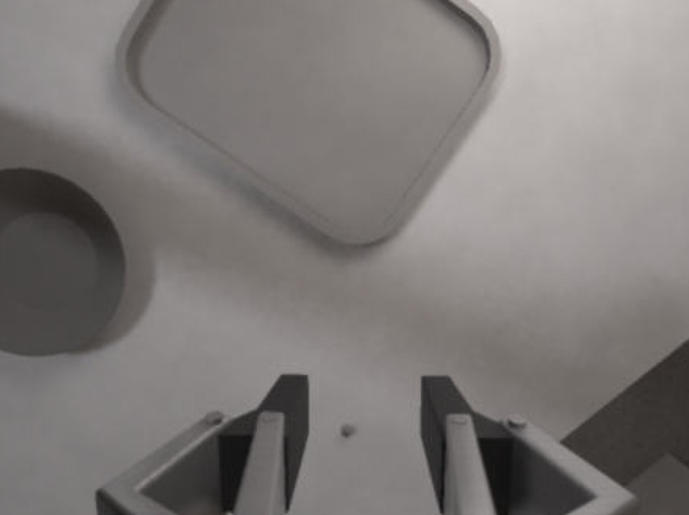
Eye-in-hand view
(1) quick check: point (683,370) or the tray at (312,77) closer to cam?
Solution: The tray at (312,77).
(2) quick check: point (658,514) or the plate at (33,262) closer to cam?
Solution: The plate at (33,262).
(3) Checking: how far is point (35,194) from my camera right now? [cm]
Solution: Around 30 cm.
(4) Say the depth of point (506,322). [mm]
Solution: Around 320 mm.
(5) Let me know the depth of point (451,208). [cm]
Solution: Around 31 cm.
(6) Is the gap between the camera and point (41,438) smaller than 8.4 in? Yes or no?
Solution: No.
